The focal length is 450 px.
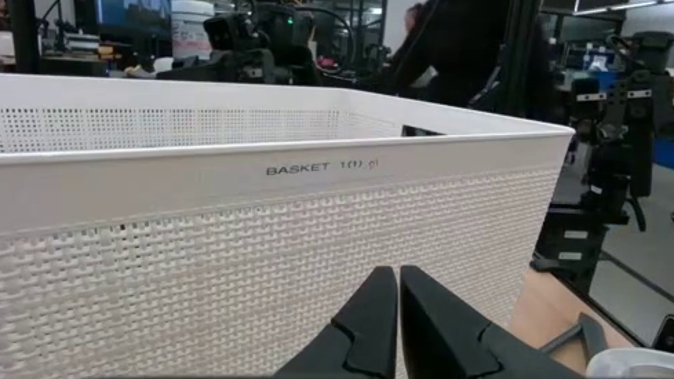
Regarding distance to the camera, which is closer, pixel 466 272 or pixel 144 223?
pixel 144 223

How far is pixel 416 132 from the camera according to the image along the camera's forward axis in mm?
460

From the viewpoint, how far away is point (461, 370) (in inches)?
2.37

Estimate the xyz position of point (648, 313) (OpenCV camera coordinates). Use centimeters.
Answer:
(182.1, 72.5, 250.0)

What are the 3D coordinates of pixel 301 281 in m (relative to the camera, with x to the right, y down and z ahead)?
(-0.017, 0.043, 0.209)

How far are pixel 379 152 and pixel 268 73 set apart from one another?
1.294ft

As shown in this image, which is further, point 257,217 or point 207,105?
point 207,105

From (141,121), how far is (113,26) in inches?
29.96

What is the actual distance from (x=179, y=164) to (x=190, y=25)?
1.222 meters

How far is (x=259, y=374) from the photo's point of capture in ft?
0.702

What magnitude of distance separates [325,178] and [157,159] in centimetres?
7.1

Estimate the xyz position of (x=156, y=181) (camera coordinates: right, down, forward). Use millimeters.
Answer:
(-61, -3, 153)

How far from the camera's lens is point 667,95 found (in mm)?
782

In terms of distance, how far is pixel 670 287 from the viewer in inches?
112.63

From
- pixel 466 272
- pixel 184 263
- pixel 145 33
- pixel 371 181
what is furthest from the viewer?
pixel 145 33

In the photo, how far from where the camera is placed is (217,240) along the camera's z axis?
17.5 cm

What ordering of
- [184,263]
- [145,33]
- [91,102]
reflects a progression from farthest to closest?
[145,33], [91,102], [184,263]

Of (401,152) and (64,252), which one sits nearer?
(64,252)

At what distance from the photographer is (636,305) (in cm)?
260.3

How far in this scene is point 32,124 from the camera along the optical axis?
0.375 metres

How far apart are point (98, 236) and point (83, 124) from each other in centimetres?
29.6

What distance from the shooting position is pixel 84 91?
394 mm

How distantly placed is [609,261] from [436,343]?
3.691m
